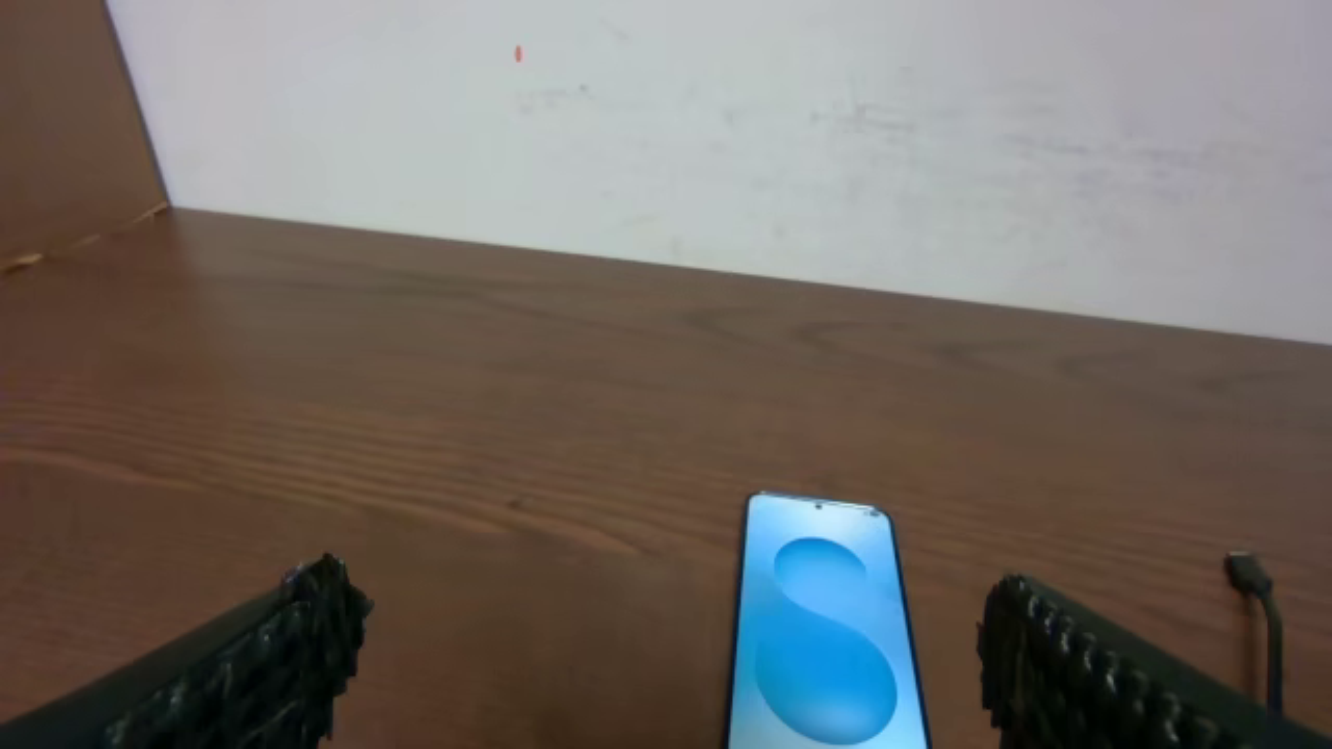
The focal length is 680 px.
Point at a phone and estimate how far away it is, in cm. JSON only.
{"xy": [825, 677], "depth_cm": 26.5}
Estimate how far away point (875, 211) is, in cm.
57.5
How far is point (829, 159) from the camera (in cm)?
55.9
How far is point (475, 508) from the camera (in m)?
0.341
